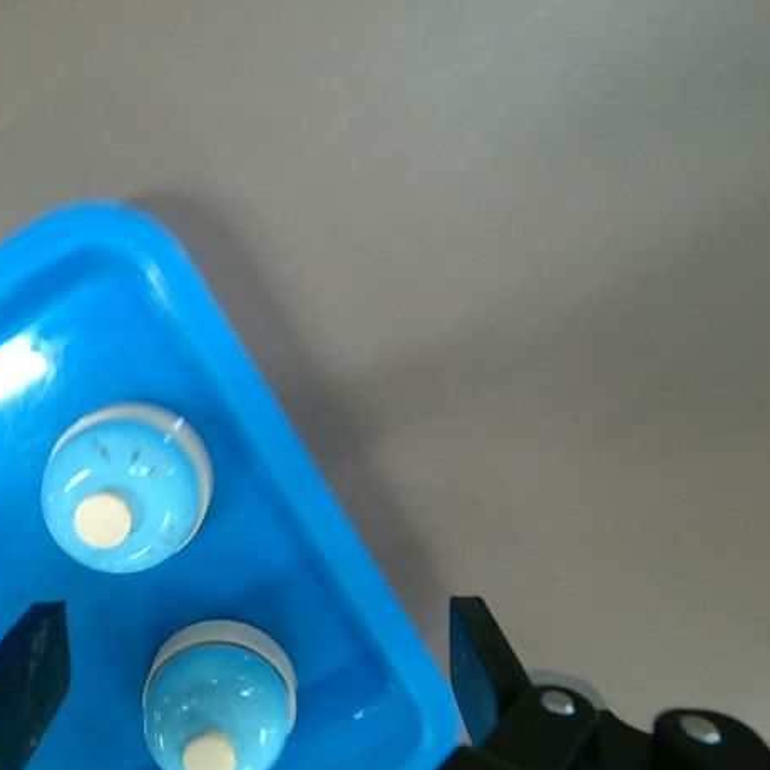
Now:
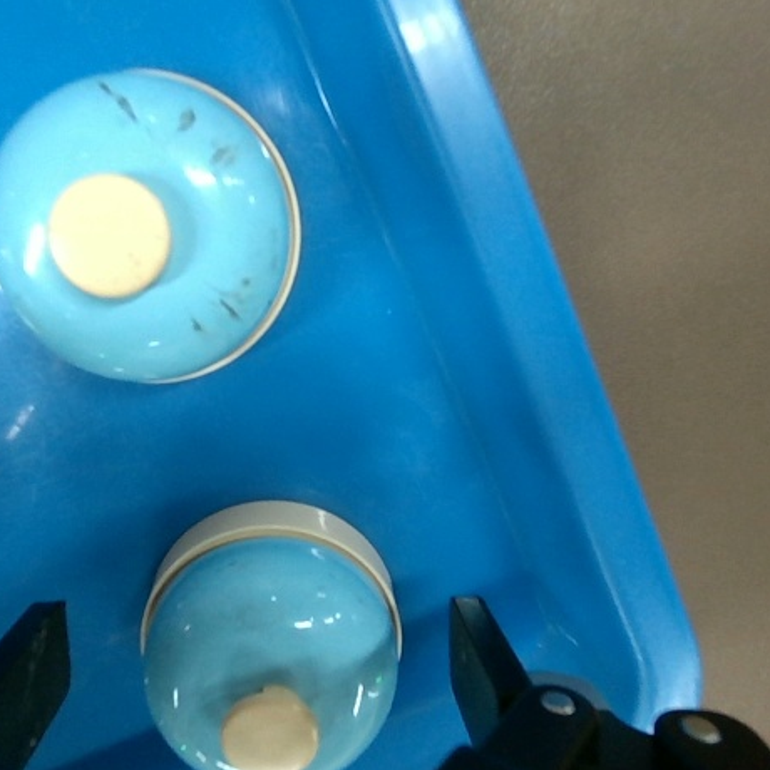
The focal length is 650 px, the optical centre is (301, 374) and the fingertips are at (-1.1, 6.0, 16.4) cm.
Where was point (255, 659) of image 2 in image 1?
[201, 716]
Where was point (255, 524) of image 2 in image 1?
[203, 636]
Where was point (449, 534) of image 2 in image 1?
[324, 632]
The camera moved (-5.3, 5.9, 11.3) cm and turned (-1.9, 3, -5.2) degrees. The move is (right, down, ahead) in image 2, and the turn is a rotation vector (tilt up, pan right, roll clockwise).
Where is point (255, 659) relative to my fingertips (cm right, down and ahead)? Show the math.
In image 1: (201, 716)
Lens distortion: small
Without the rotation = (201, 716) rotated by (1.9, -3, 5.2) degrees = (138, 681)
Parallax in x = 138 - 255 = -117 px
Pixels from centre = 138 - 301 = -163 px
Depth = (focal length * move right - pixels from centre * move ahead) / parallax = (650 * (-5.3) - (-163) * 11.3) / (-117) = (-3445 - (-1841.9)) / (-117) = -1603.1 / (-117) = 13.7 cm
Right of the camera = (x - centre x) * depth / focal length = (255 - 301) * 13.7 / 650 = -1.0 cm
Down from the camera = (y - centre y) * depth / focal length = (659 - 374) * 13.7 / 650 = 6.0 cm
Offset = (right, down, depth) - fingertips = (-1.0, 6.0, 13.7) - (-1.1, 6.0, 16.4) = (0.1, 0.0, -2.7) cm
Between the fingers? maybe
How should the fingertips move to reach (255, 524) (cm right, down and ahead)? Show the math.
In image 1: (203, 636)
Lens distortion: small
Without the rotation = (203, 636) rotated by (1.9, -3, 5.2) degrees = (147, 602)
Parallax in x = 147 - 255 = -108 px
Pixels from centre = 147 - 301 = -154 px
Depth = (focal length * move right - pixels from centre * move ahead) / parallax = (650 * (-5.3) - (-154) * 11.3) / (-108) = (-3445 - (-1740.2)) / (-108) = -1704.8 / (-108) = 15.8 cm
Right of the camera = (x - centre x) * depth / focal length = (255 - 301) * 15.8 / 650 = -1.1 cm
Down from the camera = (y - centre y) * depth / focal length = (524 - 374) * 15.8 / 650 = 3.6 cm
Offset = (right, down, depth) - fingertips = (-1.1, 3.6, 15.8) - (-1.1, 6.0, 16.4) = (0.0, -2.4, -0.6) cm
Between the fingers? no
